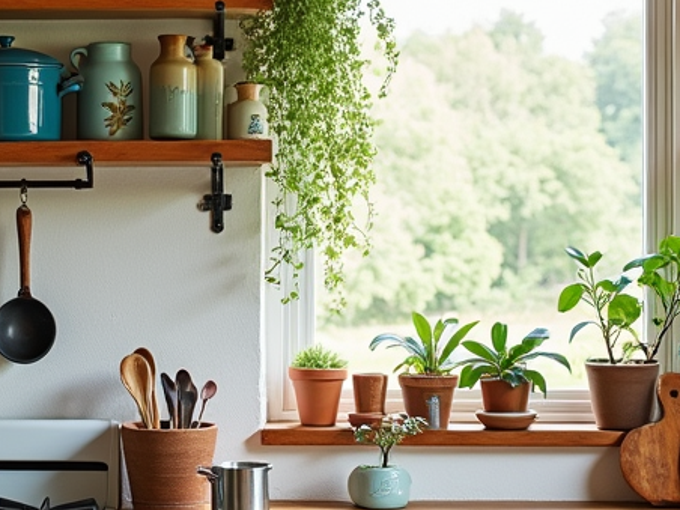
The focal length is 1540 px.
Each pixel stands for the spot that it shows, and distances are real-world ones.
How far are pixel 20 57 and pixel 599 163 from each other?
4.57ft

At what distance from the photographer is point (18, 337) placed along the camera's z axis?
10.9 feet

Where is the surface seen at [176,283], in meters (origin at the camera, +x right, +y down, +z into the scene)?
(-0.36, 0.06, 3.38)

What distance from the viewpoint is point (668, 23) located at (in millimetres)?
3625

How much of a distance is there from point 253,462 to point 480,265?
0.74m

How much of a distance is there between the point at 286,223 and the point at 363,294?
0.37 m

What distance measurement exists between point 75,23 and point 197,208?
1.61 ft

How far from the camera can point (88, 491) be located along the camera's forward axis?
10.7 ft

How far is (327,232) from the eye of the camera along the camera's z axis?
3464 millimetres

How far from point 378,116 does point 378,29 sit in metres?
0.34

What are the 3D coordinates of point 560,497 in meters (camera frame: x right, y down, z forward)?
(0.48, 0.53, 3.50)

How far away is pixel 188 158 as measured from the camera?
316cm

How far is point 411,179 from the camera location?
3632 mm

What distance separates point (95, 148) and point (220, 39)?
0.38 metres

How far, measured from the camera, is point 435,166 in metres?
3.64

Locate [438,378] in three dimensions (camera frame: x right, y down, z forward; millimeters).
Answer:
(214, 269, 3440)

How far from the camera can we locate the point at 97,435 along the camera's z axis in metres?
3.28

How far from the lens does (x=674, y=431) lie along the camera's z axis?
345cm
